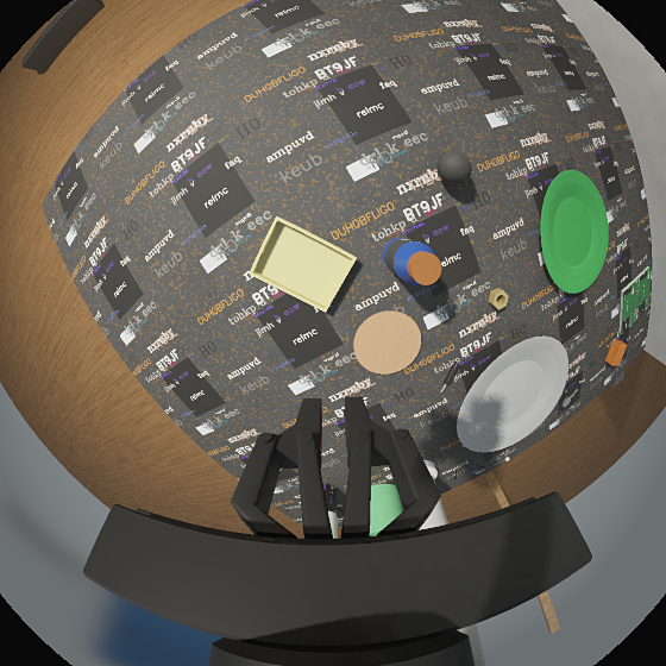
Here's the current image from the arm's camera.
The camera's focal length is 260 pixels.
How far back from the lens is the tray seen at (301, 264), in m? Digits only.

0.311

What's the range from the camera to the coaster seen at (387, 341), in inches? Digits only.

13.9

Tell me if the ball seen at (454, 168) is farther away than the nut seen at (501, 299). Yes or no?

No

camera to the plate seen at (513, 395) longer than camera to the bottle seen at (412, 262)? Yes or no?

Yes

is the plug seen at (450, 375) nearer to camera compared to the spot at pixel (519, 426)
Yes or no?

Yes

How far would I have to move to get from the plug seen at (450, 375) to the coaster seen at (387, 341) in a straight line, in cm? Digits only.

12.0

